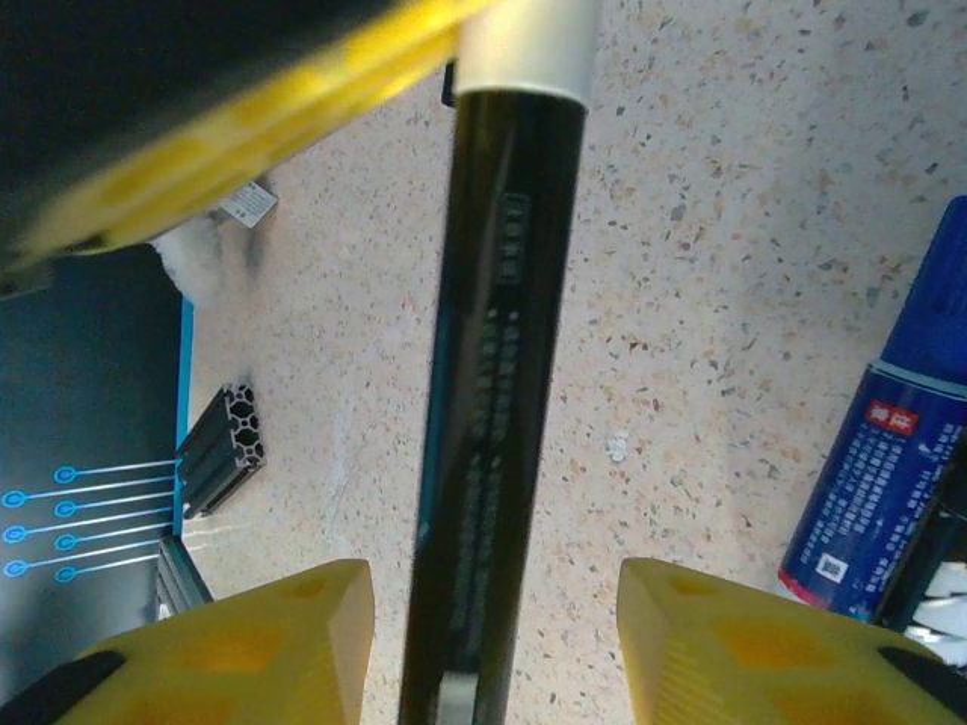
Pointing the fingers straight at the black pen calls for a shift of 0.001 m to the left and 0.045 m up.
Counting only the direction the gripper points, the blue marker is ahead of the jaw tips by 0.027 m.
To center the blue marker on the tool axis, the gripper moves 0.075 m to the right and 0.011 m up.
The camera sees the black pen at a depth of 0.060 m.
